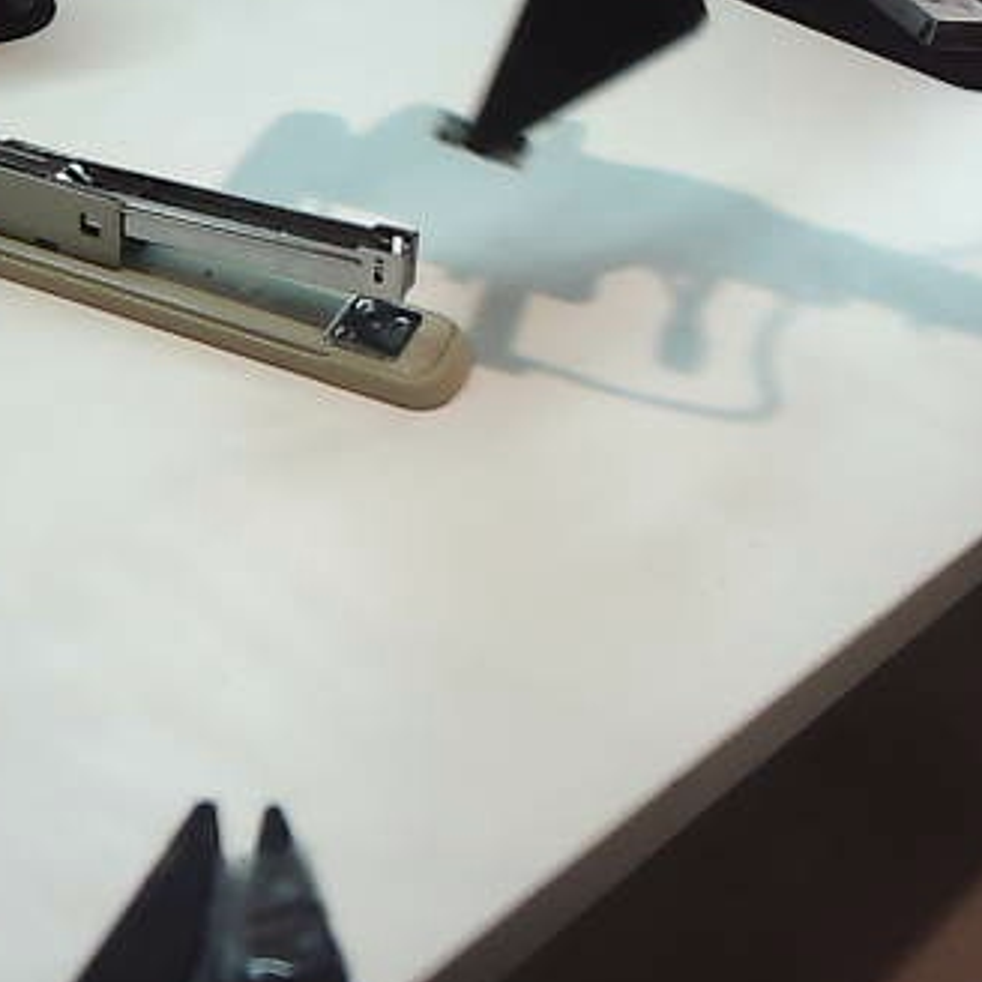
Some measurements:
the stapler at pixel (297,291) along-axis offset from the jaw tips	28 centimetres.
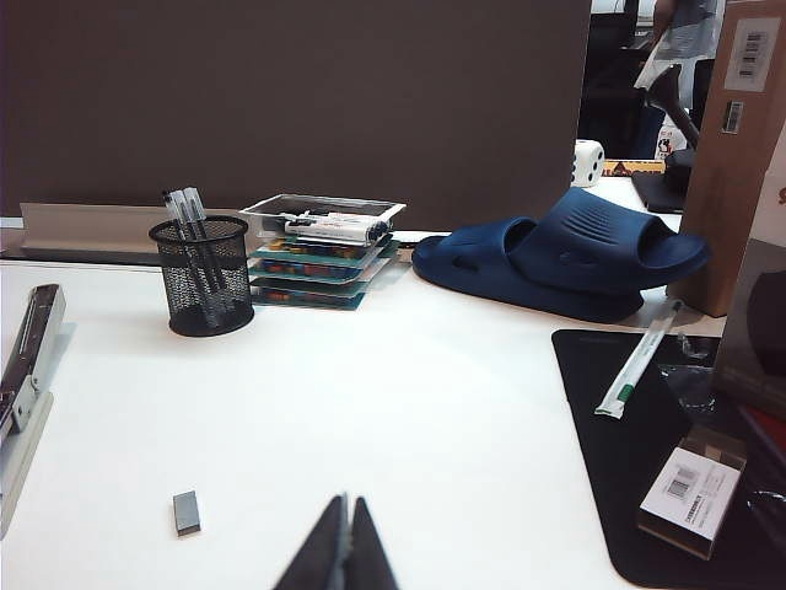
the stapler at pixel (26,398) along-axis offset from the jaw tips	25 centimetres.
